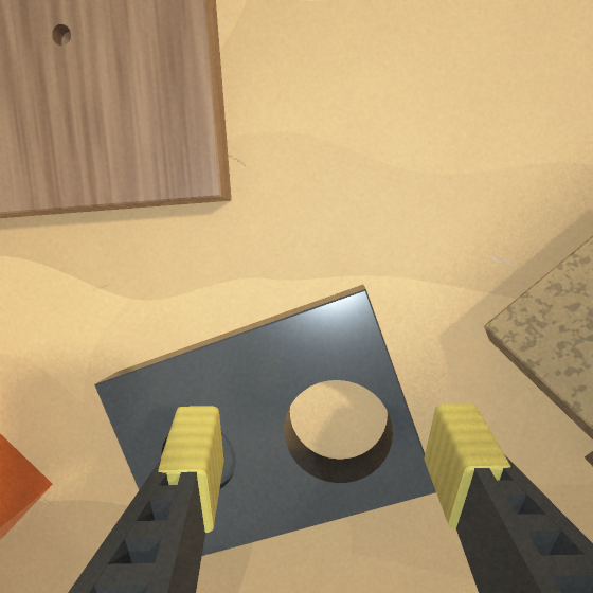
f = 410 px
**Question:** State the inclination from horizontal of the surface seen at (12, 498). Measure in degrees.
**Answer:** ~90°.

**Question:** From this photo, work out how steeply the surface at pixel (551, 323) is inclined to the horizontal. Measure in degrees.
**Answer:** ~35°.

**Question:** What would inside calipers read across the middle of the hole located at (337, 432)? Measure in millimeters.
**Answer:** ~32 millimeters.

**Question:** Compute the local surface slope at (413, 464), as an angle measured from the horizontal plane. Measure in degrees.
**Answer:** ~0°.

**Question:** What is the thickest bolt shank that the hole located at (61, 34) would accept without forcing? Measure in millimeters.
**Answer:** ~6 millimeters.

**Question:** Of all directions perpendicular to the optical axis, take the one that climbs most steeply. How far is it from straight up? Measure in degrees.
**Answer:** ~81°.

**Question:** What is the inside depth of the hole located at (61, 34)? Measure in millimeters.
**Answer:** ~4 millimeters.

